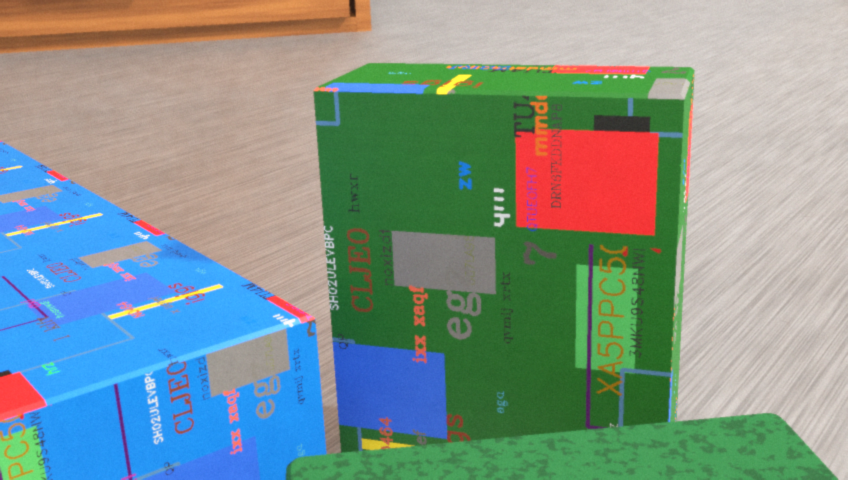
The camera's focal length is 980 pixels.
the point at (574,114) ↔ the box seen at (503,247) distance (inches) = 1.2
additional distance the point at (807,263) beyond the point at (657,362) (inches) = 5.9
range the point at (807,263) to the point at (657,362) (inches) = 6.9
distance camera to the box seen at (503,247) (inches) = 7.9
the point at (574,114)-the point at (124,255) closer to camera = point at (574,114)
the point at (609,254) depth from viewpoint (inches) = 7.6
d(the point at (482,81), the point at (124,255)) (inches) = 3.6
